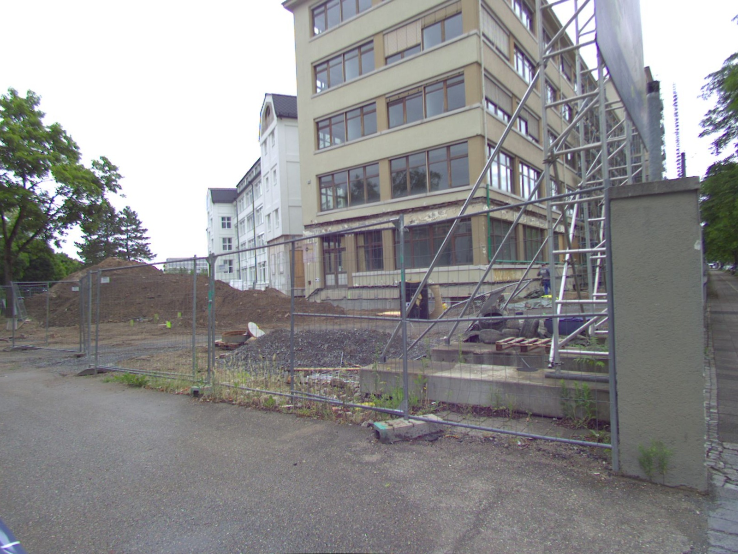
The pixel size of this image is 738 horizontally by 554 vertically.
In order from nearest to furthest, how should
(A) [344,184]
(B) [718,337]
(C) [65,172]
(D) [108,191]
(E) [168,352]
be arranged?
(B) [718,337] < (E) [168,352] < (C) [65,172] < (D) [108,191] < (A) [344,184]

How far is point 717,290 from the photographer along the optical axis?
296cm

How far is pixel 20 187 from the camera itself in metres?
20.6

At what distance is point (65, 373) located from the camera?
9.33m

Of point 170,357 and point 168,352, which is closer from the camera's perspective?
point 170,357

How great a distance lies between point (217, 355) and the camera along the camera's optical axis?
10.5 m

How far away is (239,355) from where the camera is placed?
31.0 ft

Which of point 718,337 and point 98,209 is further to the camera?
point 98,209

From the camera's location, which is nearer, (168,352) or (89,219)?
(168,352)

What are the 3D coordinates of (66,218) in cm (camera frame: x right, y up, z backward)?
(-1451, 274, -2109)

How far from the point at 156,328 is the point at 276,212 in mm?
27447

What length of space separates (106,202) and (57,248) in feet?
18.1

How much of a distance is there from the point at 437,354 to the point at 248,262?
6945cm

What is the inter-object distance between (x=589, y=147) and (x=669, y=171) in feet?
4.98

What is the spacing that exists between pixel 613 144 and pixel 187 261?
5775 millimetres

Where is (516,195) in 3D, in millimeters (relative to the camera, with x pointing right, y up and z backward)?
(9270, 5033, -29781)

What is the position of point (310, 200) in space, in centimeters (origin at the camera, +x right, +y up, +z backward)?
(-415, 521, -3201)

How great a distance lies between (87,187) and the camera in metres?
21.9

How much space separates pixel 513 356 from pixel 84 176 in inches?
965

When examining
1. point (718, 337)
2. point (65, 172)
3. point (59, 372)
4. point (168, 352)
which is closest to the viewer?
point (718, 337)

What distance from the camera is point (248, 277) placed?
74.4m

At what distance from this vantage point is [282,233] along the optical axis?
4326 cm

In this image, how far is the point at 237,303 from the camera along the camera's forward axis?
2119 cm
